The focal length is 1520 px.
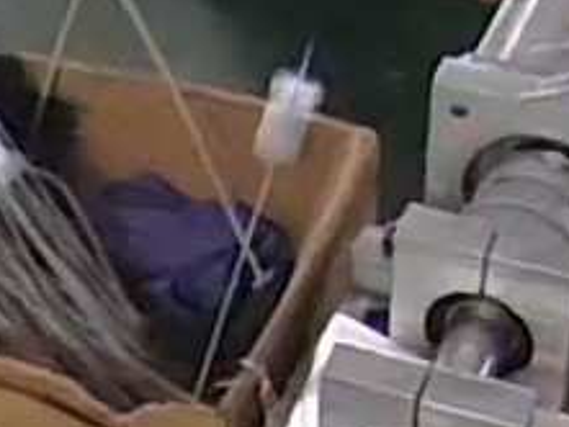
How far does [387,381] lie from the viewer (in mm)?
428

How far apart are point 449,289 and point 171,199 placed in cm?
23.8

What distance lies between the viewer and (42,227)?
65.0 cm

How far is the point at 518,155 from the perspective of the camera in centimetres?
53.7

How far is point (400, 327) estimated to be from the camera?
1.658ft

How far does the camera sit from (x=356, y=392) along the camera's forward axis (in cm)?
43.2

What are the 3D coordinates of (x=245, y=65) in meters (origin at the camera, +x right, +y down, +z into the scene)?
(-0.070, -0.270, 2.813)

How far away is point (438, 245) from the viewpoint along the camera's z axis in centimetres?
48.1

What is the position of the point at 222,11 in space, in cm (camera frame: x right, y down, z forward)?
(-10.9, -35.7, 272.4)

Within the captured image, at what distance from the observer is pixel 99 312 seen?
0.640 m

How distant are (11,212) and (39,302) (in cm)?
4.2

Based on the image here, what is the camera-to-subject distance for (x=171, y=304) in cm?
65.7

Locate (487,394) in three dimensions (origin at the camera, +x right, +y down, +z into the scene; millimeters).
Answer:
(57, 50, 421)

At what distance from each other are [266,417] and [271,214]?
0.563ft

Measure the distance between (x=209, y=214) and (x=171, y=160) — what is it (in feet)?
0.246

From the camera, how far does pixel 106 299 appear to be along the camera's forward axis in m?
0.644

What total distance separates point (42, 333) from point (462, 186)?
185 millimetres
